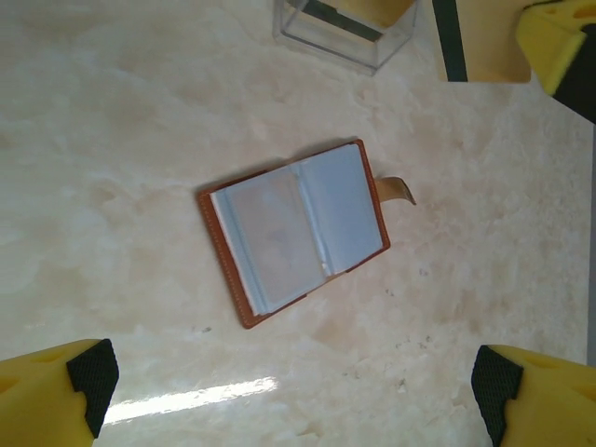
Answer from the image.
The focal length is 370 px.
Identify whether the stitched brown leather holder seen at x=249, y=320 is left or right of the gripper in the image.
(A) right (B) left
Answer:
(B)
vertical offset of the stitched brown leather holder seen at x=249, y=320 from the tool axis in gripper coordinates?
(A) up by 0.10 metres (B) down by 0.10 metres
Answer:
(B)
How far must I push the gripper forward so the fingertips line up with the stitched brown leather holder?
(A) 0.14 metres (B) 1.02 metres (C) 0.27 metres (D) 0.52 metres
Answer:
(A)
